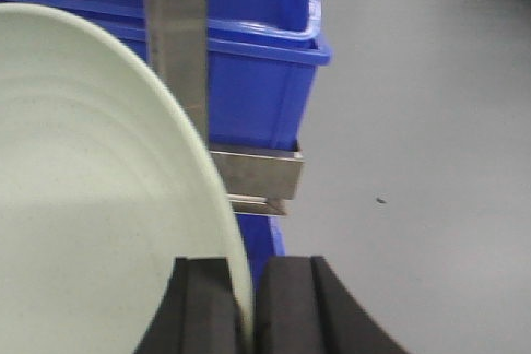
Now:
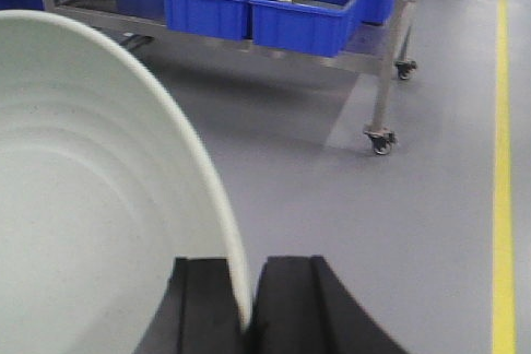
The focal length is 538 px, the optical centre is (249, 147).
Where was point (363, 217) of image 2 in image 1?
[355, 181]
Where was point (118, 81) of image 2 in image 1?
moved
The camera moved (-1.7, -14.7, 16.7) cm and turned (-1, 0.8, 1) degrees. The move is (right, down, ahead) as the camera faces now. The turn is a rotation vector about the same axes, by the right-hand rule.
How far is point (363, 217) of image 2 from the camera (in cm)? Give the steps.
Same point in image 1: (355, 181)
Lens distortion: small
With the camera's turn undone = (355, 181) rotated by (1, -0.8, -1) degrees = (348, 170)
Shift in y = 170 − 217 = -47 px
Pixels from centre = 170 − 147 = 23 px
Depth = (focal length × move down − pixels from centre × move ahead) ÷ shift = (538 × (-14.7) − 23 × 16.7) ÷ (-47) = (-7908.6 − 384.1) ÷ (-47) = -8292.7 ÷ (-47) = 176.4 cm
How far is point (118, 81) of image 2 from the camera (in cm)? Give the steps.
Same point in image 1: it moved, so can't triangulate
Depth ≈ 15.0 cm
